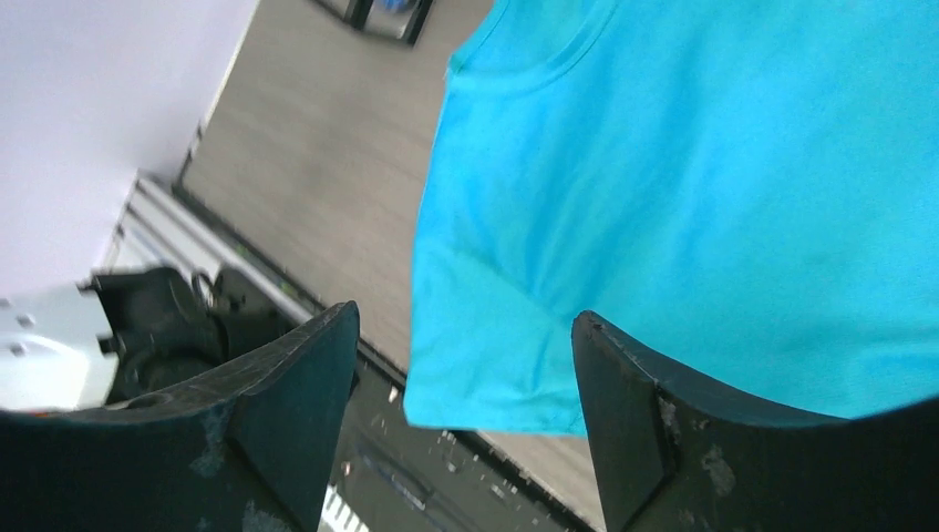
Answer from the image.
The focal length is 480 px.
1. how far forward along the tool axis is the clothing at 682,180 relative to the finger tips
a. 3 inches
b. 6 inches
b
2. Tell me the sideways offset of the clothing at 682,180 relative to the end effector.
a. right by 5 inches
b. left by 5 inches
a
